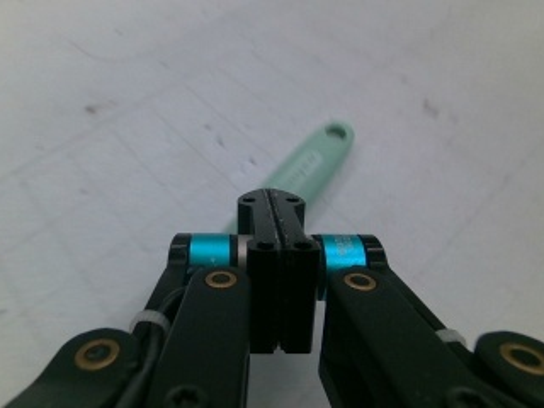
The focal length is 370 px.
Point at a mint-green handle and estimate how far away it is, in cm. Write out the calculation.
Pixel: (301, 175)
Edges: (296, 148), (329, 181)
Size in the image = √((329 - 296)² + (181 - 148)²) = 47 px
True size ≈ 1.8 cm
Distance from the camera = focal length · true size / size in the image = 370 · 1.8 / 47 = 14.2 cm
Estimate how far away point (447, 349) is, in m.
0.051
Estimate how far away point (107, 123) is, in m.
0.154
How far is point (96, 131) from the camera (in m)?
0.152
